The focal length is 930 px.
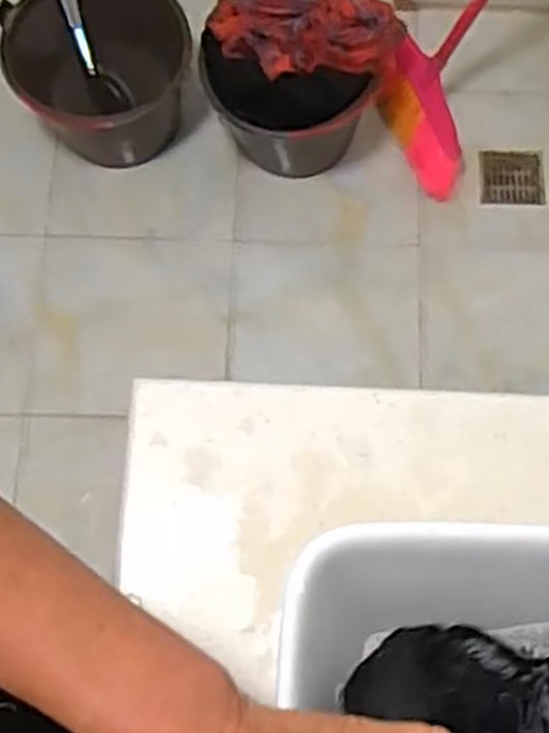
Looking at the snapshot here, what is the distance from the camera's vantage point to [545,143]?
1.56 metres

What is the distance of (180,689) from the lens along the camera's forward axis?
1.266 ft

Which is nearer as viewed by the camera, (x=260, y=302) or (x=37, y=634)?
(x=37, y=634)

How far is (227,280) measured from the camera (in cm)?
147.8

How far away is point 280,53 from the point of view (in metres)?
1.41

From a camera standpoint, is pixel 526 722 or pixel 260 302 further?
pixel 260 302

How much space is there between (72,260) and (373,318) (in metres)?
0.48

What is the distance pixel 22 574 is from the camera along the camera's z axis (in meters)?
0.38

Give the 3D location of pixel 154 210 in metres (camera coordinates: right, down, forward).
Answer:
(-0.193, -0.253, 1.569)

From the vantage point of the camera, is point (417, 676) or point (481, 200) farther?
point (481, 200)

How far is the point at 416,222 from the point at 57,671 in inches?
48.73

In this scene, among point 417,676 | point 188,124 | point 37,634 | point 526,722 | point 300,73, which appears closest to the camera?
point 37,634

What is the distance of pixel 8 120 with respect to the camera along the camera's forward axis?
1615 millimetres

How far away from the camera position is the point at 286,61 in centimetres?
139.8

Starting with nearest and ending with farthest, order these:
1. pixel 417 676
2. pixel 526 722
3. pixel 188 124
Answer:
pixel 526 722
pixel 417 676
pixel 188 124

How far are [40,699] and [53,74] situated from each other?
1270 mm

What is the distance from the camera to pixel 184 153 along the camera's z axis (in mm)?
1578

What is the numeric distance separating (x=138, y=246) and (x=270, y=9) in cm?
41.4

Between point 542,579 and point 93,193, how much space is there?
1.23 meters

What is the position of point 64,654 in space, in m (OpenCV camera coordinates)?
(-0.082, 0.113, 0.370)

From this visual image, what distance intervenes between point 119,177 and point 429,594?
1.22 metres

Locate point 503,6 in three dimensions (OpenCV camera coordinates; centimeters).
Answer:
(38.6, -60.1, 157.6)

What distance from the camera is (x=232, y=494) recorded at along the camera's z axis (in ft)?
2.01
